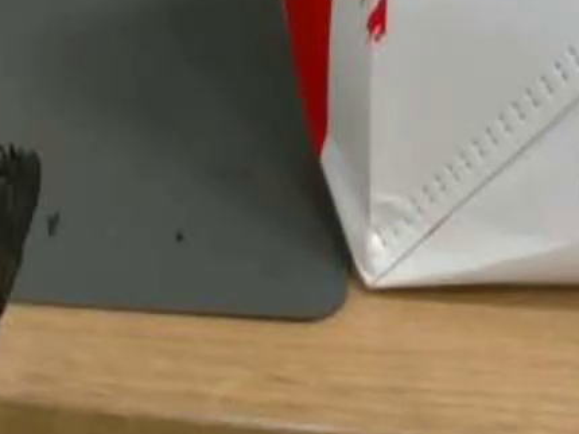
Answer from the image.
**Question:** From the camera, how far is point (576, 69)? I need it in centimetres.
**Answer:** About 23.0 centimetres from the camera.

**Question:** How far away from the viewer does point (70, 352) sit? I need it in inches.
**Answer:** That's 9.6 inches.

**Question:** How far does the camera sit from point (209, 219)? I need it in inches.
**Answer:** The depth is 11.7 inches.

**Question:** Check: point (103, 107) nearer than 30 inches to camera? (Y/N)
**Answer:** Y

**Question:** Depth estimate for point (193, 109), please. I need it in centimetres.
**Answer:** About 37.4 centimetres.

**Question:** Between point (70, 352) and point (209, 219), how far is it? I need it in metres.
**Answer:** Approximately 0.080 metres.

